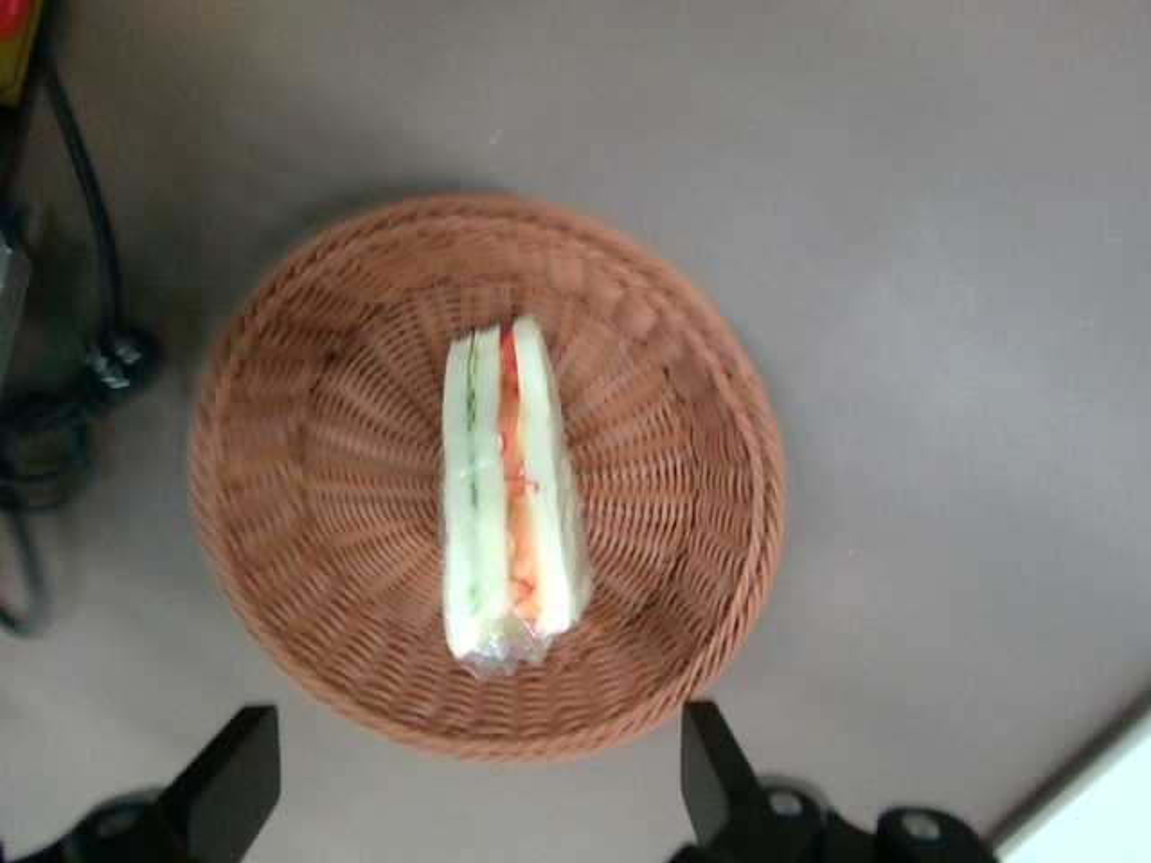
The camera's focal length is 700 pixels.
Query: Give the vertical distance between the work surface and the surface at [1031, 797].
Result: 0.0 cm
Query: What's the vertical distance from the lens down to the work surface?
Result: 37.0 cm
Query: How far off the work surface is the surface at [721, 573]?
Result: 4.3 cm
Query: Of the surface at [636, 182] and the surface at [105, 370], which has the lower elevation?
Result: The surface at [636, 182]
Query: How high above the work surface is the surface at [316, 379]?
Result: 1.8 cm
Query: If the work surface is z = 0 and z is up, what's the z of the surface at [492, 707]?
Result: 4.2 cm
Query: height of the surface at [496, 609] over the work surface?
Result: 13.6 cm
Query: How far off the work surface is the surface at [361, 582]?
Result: 2.2 cm
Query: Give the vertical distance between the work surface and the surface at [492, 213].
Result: 5.5 cm
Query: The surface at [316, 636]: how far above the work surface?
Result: 4.4 cm
